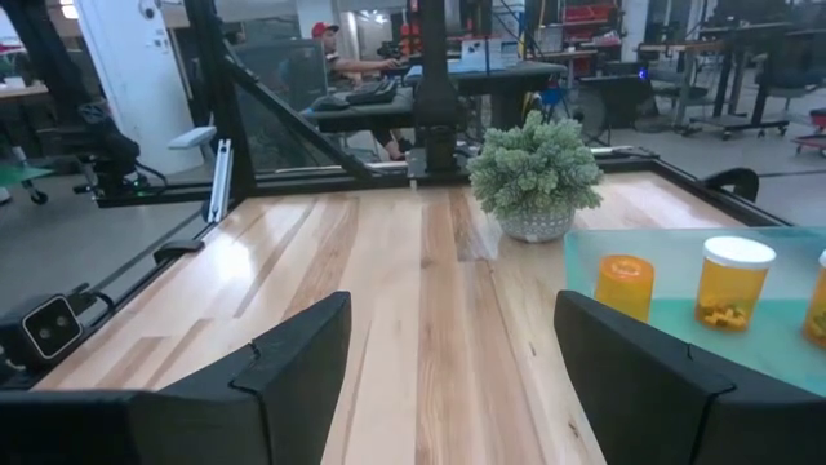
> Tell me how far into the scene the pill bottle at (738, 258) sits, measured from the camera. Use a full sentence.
The pill bottle at (738, 258) appears at a camera distance of 31.9cm.
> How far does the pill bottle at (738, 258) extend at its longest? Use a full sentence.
The estimated length of the pill bottle at (738, 258) is 7.5cm.
